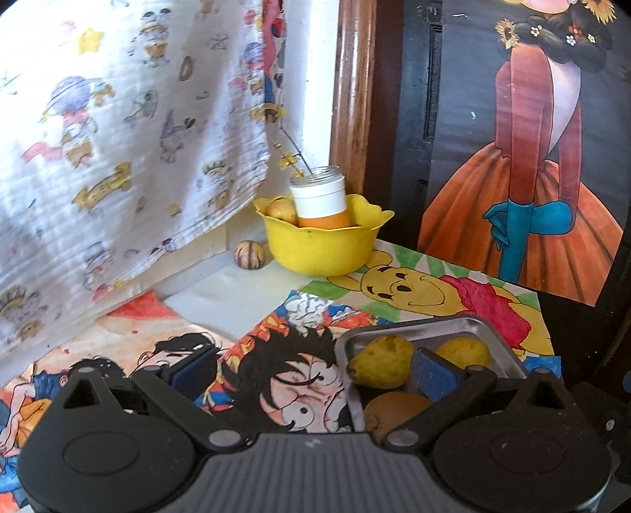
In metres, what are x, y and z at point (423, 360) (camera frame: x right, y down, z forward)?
(0.049, 0.046, 0.124)

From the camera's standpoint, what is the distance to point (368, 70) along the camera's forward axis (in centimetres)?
49.2

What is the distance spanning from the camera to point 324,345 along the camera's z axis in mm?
336

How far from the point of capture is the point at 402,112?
69.3 centimetres

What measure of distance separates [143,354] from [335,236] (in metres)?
0.284

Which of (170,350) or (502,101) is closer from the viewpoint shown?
(170,350)

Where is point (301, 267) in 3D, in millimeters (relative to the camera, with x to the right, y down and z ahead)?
(-20, 17, 453)

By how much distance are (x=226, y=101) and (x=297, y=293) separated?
28.7 cm

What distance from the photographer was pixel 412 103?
673mm

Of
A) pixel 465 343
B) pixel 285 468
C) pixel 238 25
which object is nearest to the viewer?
pixel 285 468

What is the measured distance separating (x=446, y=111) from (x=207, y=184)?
23.37 inches

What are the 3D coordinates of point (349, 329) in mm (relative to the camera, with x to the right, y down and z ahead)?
(41, 88, 362)

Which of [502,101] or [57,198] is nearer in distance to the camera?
[57,198]

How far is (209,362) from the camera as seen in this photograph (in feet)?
0.419

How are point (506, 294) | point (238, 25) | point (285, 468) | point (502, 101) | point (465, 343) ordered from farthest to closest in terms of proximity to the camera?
point (502, 101), point (506, 294), point (238, 25), point (465, 343), point (285, 468)

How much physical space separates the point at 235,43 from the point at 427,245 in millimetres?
669

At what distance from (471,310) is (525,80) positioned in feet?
1.951

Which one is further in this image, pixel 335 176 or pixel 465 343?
pixel 335 176

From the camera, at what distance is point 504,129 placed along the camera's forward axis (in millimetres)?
588

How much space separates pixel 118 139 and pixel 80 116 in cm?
4.9

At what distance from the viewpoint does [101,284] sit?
0.269 meters

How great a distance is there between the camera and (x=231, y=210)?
1.460 feet

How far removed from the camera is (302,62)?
0.523m
